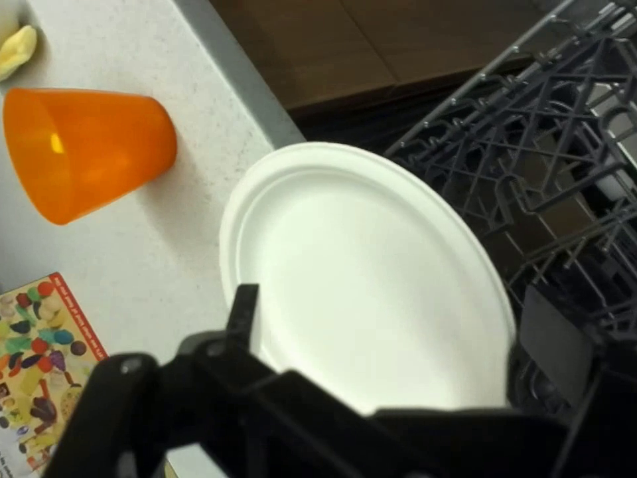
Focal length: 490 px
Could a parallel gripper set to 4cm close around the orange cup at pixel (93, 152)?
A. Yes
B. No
B.
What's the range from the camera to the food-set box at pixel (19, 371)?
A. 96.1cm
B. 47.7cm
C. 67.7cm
B.
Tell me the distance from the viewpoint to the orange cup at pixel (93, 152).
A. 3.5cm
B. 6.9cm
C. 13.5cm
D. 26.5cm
D.
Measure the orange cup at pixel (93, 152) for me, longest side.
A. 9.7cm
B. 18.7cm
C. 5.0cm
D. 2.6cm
A.
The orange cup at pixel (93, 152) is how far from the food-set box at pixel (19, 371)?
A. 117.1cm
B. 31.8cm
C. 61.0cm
B.
